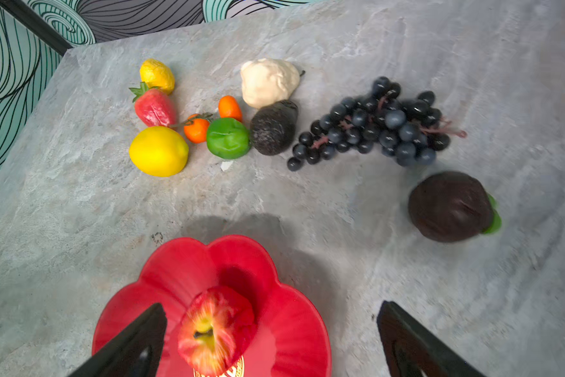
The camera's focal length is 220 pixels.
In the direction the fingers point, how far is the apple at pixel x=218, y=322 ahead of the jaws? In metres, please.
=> That'd be 0.058 metres.
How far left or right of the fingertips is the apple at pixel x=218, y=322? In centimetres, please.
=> Roughly 4.4 centimetres left.
